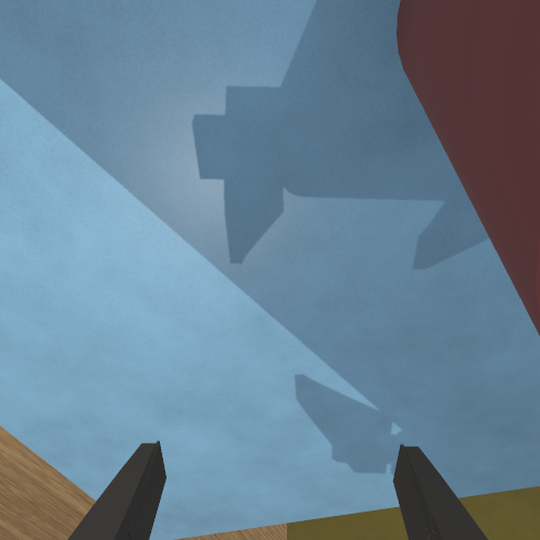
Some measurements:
How far forward along the approach axis does point (158, 228) sit relative to the gripper's fingertips, in cm?
6.8 cm from the fingertips.
How far forward along the approach axis does point (343, 303) sit relative to the gripper's fingertips, in cm?
7.1 cm from the fingertips.
What left-right shift would put the TCP in line with point (158, 228), in cm?
My estimate is 4.7 cm left.
Please state the horizontal and vertical adjustment that aligns the gripper's axis with point (343, 303). (Unit: cm)
Correction is 2.7 cm right and 1.0 cm up.
What's the tool-frame vertical offset between the gripper's line and point (158, 228), in cm?
Go 4.4 cm up.
